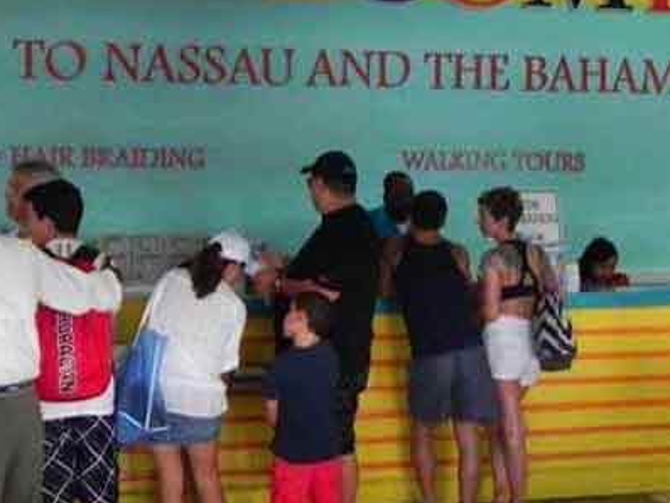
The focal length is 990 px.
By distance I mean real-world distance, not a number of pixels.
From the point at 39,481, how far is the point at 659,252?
506cm

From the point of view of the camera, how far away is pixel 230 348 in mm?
3660

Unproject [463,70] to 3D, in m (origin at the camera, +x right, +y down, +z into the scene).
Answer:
(0.82, -1.17, 6.47)

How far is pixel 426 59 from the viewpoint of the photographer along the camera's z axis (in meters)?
6.37

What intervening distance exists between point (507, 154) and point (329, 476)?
3393mm

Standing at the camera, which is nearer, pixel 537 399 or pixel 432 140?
pixel 537 399

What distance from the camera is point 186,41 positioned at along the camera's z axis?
5.93 m

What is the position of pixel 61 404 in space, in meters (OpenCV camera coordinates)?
(-0.89, 0.50, 3.20)

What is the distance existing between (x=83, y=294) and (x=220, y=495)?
1.11 m

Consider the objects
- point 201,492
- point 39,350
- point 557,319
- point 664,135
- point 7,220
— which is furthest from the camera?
point 664,135

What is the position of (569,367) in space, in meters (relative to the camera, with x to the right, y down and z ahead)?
(1.05, 0.52, 4.63)

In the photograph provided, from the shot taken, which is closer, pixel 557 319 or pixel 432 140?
pixel 557 319

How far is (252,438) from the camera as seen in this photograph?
458cm

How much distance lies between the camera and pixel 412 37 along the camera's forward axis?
6339 millimetres

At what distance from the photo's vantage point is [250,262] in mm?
3798

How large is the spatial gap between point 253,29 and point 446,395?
9.17 feet

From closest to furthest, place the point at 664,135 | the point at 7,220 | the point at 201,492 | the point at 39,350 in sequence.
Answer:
the point at 39,350 < the point at 201,492 < the point at 7,220 < the point at 664,135

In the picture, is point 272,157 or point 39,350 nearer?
point 39,350

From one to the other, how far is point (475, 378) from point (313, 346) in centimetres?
96

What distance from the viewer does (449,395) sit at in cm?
434

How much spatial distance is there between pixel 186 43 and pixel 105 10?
517 mm

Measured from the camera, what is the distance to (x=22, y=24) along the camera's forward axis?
18.5 ft

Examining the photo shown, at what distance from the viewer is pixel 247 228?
608 centimetres
